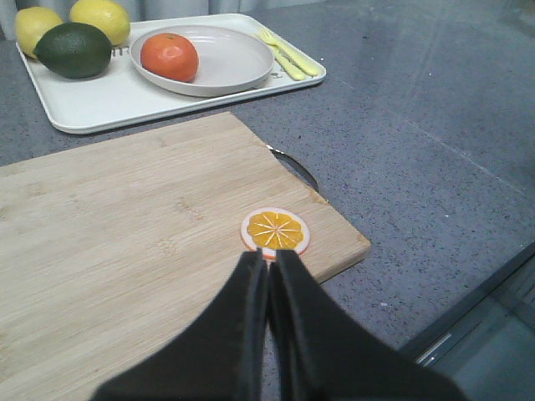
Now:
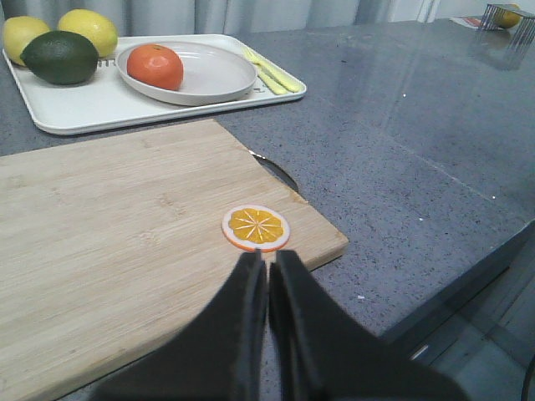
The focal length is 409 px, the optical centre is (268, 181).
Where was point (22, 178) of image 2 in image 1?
[41, 185]
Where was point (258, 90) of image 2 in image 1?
[276, 75]
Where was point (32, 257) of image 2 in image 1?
[53, 271]
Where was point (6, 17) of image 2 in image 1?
[18, 8]
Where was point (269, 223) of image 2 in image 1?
[289, 227]
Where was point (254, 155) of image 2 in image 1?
[272, 151]
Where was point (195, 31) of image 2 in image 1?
[209, 10]
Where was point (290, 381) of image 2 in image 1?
on the gripper
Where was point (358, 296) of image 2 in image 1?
[380, 303]
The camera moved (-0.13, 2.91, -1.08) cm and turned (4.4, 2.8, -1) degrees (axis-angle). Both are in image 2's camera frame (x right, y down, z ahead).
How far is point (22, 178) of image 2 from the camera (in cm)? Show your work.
Same point in image 1: (41, 185)
Lens distortion: small
Corrected for the turn = (41, 185) rotated by (-4.4, -2.8, 1) degrees = (13, 213)
Disparity in y = 213 - 178 = 35 px
Pixels from centre = 213 - 181 = 32 px
Depth = (focal length × move down - pixels from centre × move ahead) / disparity = (409 × 2.91 - 32 × (-1.08)) / 35 = (1190.19 - (-34.56)) / 35 = 1224.75 / 35 = 35.0 cm
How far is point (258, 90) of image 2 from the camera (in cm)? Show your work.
Same point in image 1: (276, 75)
Lens distortion: small
Corrected for the turn = (276, 75) rotated by (-4.4, -2.8, 1) degrees = (258, 108)
Disparity in y = 108 - 90 = 18 px
Pixels from centre = 108 - 181 = -73 px
Depth = (focal length × move down - pixels from centre × move ahead) / disparity = (409 × 2.91 - (-73) × (-1.08)) / 18 = (1190.19 - 78.84) / 18 = 1111.35 / 18 = 61.7 cm
